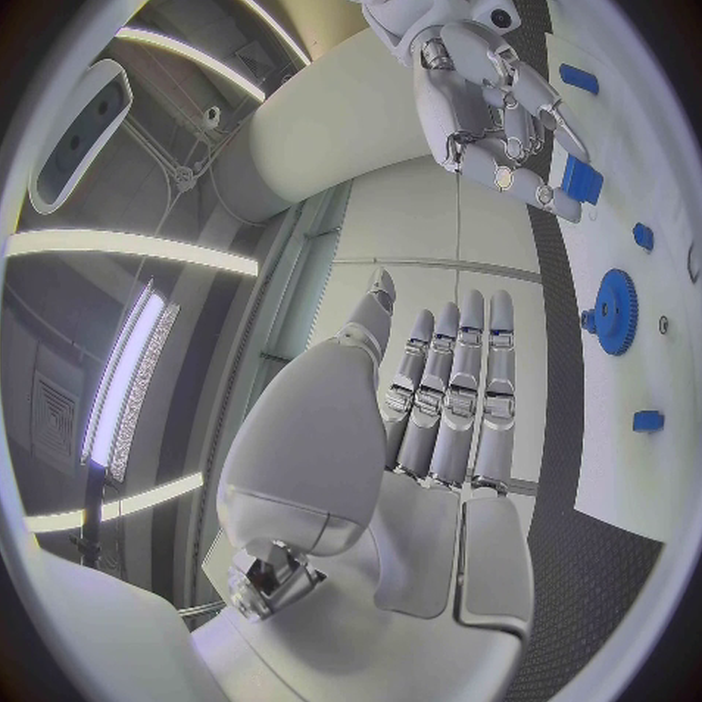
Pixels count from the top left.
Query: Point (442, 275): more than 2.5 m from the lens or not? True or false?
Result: False.
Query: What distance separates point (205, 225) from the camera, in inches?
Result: Approximately 65.9 in.
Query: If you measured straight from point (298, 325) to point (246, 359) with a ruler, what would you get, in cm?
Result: Approximately 57.1 cm.
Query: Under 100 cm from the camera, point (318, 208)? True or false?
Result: False.
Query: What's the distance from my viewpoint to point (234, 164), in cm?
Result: Approximately 133.6 cm.
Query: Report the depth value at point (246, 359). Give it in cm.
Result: Approximately 176.8 cm.
